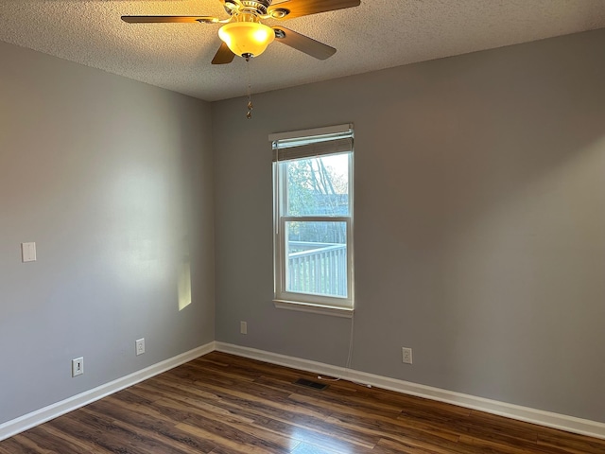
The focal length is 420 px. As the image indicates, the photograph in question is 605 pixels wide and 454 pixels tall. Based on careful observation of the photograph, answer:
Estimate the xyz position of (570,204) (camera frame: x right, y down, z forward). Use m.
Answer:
(1.63, -0.14, 2.54)

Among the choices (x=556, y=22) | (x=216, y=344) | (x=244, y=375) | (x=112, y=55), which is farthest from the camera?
(x=216, y=344)

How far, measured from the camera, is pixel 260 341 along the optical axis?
150 inches

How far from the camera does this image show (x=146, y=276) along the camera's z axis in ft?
11.3

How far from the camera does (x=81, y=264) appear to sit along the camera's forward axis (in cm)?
296

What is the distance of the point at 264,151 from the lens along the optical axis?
3.72 m

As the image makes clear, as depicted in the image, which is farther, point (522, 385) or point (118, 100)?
point (118, 100)

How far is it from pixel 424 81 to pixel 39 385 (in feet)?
10.9

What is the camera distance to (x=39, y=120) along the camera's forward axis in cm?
272

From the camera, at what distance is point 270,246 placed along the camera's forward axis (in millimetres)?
3721

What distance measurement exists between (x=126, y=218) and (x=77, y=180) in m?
0.47

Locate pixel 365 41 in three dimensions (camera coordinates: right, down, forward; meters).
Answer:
(0.39, -1.16, 2.61)

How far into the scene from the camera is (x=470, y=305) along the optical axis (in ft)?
9.36

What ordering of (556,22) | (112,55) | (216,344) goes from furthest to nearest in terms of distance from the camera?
1. (216,344)
2. (112,55)
3. (556,22)

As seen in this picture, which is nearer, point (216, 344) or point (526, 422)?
point (526, 422)

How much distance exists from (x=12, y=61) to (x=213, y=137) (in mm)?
1728

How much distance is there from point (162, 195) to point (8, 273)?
129 centimetres

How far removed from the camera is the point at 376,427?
2.59 meters

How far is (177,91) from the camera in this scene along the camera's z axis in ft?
11.9

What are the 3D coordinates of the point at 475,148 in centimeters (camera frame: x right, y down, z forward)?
(117, -53, 281)

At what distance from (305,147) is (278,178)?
391 mm

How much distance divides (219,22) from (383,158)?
169cm

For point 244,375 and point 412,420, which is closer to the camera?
point 412,420
